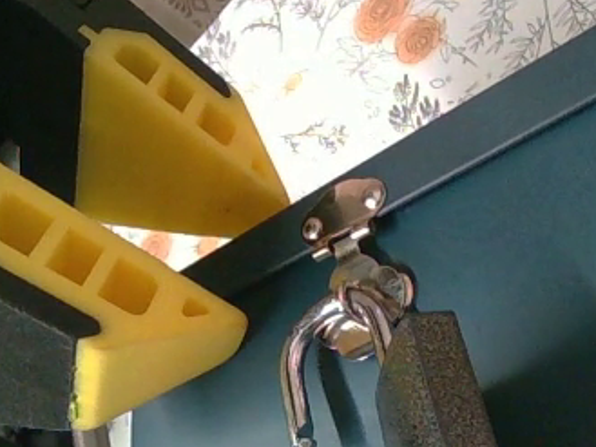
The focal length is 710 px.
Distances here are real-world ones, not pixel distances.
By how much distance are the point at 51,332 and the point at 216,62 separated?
1.279ft

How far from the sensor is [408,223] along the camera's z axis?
0.140m

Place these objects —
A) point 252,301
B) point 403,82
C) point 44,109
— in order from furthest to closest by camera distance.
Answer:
1. point 403,82
2. point 44,109
3. point 252,301

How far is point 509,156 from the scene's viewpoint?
0.128m

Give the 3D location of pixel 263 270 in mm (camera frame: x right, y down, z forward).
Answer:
(-8, 11, 161)

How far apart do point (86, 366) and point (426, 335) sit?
2.60 inches

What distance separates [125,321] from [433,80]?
0.793 ft

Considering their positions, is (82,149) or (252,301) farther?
(82,149)

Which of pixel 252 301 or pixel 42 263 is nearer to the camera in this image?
pixel 42 263

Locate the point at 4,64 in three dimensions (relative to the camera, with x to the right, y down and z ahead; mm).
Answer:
(-69, -38, 178)

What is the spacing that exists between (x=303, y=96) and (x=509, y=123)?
0.288 metres

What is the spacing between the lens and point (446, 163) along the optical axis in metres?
0.136

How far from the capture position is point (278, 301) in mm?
157

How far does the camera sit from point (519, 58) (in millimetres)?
308

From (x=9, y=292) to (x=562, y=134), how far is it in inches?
3.93

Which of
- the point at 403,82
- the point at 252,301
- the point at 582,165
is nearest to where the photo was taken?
the point at 582,165

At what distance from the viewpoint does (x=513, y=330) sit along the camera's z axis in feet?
0.381

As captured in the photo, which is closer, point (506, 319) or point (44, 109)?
point (506, 319)

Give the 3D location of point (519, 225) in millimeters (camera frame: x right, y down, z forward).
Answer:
(39, 0, 122)

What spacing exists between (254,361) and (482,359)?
57 mm

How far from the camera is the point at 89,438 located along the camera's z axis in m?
0.423

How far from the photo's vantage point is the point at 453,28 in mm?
345

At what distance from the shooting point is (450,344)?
0.102 m
